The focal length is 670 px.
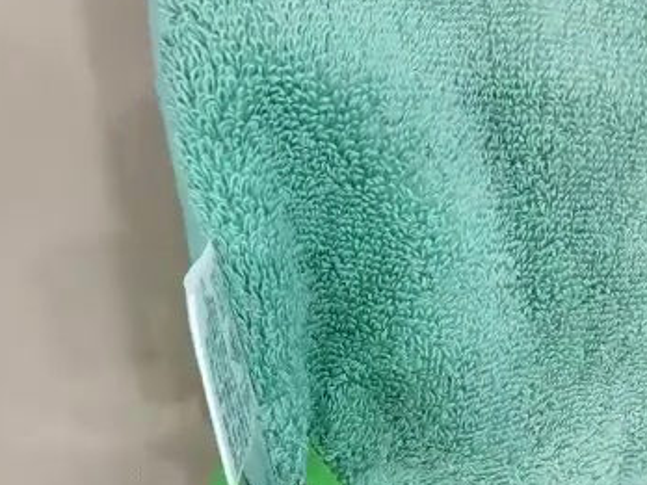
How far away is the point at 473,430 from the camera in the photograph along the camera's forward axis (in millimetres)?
142

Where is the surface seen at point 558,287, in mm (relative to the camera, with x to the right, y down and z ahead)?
(49, 8, 134)

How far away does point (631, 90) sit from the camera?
123mm

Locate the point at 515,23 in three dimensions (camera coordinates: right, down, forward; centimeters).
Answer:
(3.6, -4.1, 11.8)

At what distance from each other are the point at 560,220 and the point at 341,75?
5.2 cm

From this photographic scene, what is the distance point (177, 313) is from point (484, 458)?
0.076 meters

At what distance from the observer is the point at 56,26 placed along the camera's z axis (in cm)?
11.9

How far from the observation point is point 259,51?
0.116 m

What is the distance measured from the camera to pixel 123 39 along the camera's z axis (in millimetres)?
121

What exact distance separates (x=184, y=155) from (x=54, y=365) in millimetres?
59

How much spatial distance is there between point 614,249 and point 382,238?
50mm

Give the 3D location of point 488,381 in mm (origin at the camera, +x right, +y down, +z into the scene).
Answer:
(35, 29, 138)

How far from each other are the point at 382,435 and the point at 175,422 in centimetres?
4.7

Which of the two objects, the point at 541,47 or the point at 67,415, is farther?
the point at 67,415

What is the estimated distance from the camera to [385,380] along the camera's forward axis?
0.449 ft

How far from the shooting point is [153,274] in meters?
0.135

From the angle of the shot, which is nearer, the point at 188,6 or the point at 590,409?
the point at 188,6

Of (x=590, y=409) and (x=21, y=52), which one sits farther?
(x=590, y=409)

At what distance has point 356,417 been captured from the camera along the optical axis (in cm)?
13.9

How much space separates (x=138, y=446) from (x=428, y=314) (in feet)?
0.242

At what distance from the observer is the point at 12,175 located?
0.417 feet
